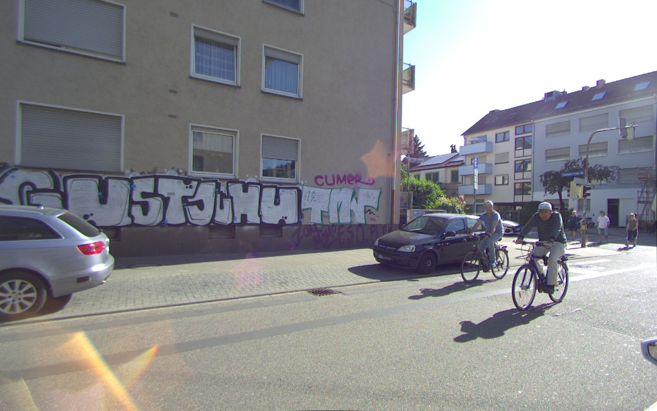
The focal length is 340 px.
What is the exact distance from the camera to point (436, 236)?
857 cm

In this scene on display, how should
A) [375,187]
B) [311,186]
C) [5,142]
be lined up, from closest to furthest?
[5,142] < [311,186] < [375,187]

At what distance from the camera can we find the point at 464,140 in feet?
162

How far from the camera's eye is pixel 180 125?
9486mm

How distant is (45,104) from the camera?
315 inches

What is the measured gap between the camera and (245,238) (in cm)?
1051

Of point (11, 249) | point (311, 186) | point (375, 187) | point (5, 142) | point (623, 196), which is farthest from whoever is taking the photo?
point (623, 196)

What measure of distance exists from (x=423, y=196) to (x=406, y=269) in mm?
8068

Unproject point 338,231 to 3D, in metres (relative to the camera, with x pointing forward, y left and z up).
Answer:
(12.30, -0.28, -0.83)

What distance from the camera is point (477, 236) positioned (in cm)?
762

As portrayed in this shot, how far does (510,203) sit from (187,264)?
44.1 metres

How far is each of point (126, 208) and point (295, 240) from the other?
16.3ft

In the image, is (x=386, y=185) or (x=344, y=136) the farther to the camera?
(x=386, y=185)

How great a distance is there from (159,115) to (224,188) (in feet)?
8.43

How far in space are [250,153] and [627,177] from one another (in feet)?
128

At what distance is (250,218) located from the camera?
1062 cm

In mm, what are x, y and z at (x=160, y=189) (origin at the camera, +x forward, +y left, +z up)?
(9247, 4679, 483)

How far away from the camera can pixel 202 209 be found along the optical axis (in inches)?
388

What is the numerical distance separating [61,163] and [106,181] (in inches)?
39.5

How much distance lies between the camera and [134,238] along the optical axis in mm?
8999

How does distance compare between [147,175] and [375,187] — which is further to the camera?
[375,187]

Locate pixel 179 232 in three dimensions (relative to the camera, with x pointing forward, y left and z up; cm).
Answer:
(959, 431, -66)

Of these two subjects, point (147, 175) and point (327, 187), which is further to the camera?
point (327, 187)
